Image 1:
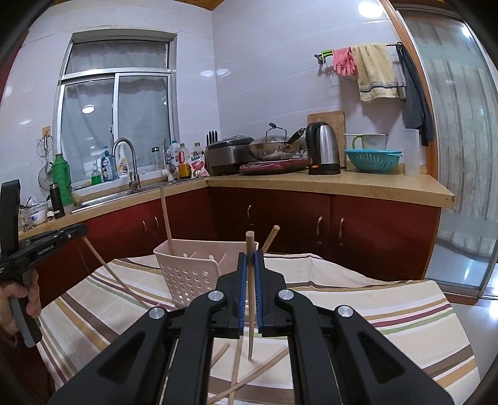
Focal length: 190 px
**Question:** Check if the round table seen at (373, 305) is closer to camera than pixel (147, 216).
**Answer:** Yes

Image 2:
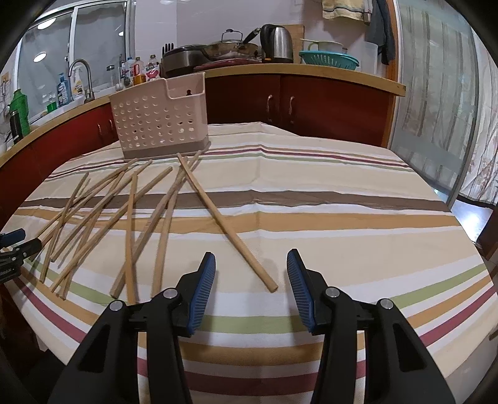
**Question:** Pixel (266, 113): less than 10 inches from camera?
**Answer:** No

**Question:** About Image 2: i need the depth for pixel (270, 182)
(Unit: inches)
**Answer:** Around 9.1 inches

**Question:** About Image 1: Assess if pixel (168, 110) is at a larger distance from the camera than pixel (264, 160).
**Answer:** Yes

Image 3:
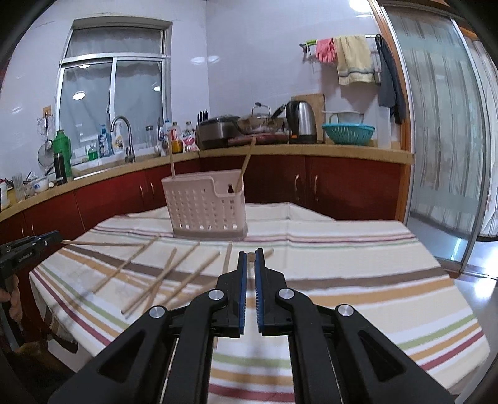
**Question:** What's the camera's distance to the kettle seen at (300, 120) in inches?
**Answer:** Around 32.3 inches

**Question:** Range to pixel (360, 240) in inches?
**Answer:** Around 14.4 inches

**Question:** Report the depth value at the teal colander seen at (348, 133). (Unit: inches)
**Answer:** Around 31.6 inches

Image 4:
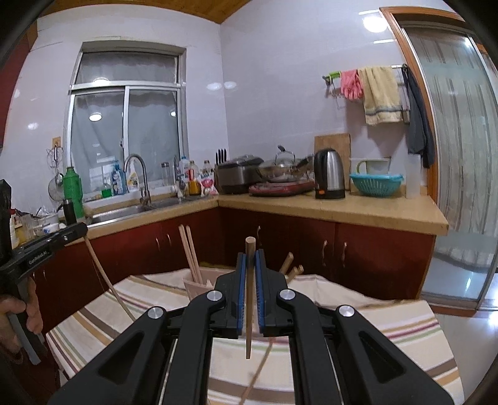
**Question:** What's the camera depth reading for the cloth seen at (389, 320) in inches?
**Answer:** Around 12.1 inches

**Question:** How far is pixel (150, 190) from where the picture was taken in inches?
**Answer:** Around 53.7 inches

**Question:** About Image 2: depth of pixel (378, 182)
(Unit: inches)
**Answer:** Around 9.4 inches

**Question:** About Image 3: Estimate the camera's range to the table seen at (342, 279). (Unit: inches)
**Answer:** Around 10.4 inches

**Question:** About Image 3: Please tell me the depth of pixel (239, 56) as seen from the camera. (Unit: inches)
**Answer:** Around 52.3 inches

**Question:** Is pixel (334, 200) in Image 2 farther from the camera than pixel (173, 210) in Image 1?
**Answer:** No

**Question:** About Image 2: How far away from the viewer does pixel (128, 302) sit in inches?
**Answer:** Around 4.3 inches

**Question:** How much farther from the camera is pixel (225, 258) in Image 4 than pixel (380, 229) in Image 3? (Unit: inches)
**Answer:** 32.6 inches

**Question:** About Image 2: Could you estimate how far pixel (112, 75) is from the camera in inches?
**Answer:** Around 35.9 inches

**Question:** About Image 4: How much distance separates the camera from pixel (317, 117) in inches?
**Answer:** Around 44.7 inches

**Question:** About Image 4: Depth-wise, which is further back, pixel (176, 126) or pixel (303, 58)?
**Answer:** Pixel (176, 126)

